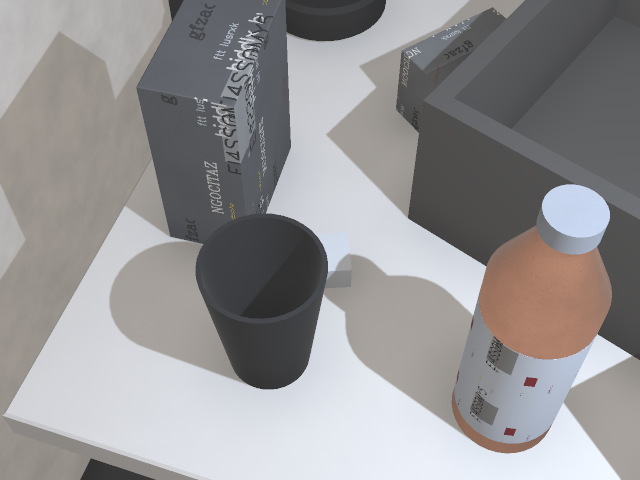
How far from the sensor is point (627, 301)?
55.4 cm

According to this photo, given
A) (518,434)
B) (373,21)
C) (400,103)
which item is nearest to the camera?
(518,434)

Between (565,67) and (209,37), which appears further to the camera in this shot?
(565,67)

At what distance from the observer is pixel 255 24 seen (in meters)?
0.552

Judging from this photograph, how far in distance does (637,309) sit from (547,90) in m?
0.235

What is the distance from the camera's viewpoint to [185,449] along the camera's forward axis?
54.9cm

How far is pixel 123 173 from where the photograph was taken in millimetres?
1080

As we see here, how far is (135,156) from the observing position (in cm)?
110.1

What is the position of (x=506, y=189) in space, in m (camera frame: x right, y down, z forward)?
(0.115, -0.031, 0.558)

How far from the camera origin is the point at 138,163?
1116 millimetres

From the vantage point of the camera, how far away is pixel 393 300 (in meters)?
0.611

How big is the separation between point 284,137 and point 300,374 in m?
0.182

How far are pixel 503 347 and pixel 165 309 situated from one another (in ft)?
0.812

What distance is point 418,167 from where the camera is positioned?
0.602 m

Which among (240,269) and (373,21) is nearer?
(240,269)

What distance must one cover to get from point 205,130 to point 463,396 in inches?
8.62

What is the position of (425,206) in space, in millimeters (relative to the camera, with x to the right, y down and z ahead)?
(73, -23, 627)
